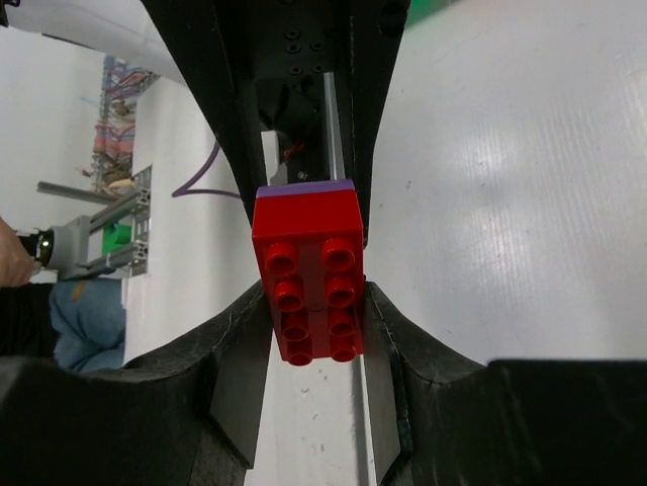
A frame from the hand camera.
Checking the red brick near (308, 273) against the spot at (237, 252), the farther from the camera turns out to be the spot at (237, 252).
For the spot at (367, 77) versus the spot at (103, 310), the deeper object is the spot at (103, 310).
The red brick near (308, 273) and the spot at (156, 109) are 92.6 centimeters apart.
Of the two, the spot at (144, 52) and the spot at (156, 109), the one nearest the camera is the spot at (144, 52).
